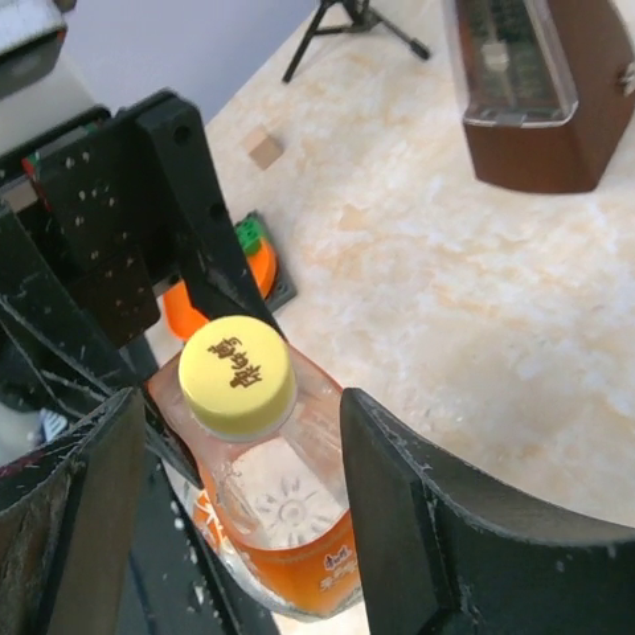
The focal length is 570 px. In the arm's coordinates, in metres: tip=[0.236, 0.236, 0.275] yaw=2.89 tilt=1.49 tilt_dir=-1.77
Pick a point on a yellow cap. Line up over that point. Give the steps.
Yellow cap: pixel (236, 369)
Spot straight below the gripper: (243, 400)
Gap right in the picture ≈ 0.004 m
Gap up in the picture ≈ 0.004 m
Picture right, in the arm's axes = (cos(yaw), sin(yaw)) = (cos(2.89), sin(2.89)) = (-0.969, 0.249)
Picture up, in the arm's axes = (-sin(yaw), cos(yaw)) = (-0.249, -0.969)
Move = gap right * picture right + gap up * picture up = 0.004 * (-0.969, 0.249) + 0.004 * (-0.249, -0.969) = (-0.005, -0.003) m
New position = tip + move = (0.236, 0.236) + (-0.005, -0.003) = (0.231, 0.233) m
Length of the move = sqrt((-0.005)^2 + (-0.003)^2) = 0.006 m
Lined up before the move (within 0.02 m)? 0.006 < 0.02, so yes
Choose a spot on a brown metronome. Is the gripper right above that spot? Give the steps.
Brown metronome: pixel (552, 89)
Spot straight below the gripper: (243, 400)
Gap right in the picture ≈ 0.115 m
Gap up in the picture ≈ 0.253 m
Picture right, in the arm's axes = (cos(yaw), sin(yaw)) = (cos(2.89), sin(2.89)) = (-0.969, 0.249)
Picture up, in the arm's axes = (-sin(yaw), cos(yaw)) = (-0.249, -0.969)
Move = gap right * picture right + gap up * picture up = 0.115 * (-0.969, 0.249) + 0.253 * (-0.249, -0.969) = (-0.174, -0.217) m
New position = tip + move = (0.236, 0.236) + (-0.174, -0.217) = (0.062, 0.019) m
Length of the move = sqrt((-0.174)^2 + (-0.217)^2) = 0.278 m
Lined up (within 0.02 m)? 0.278 >= 0.02, so no
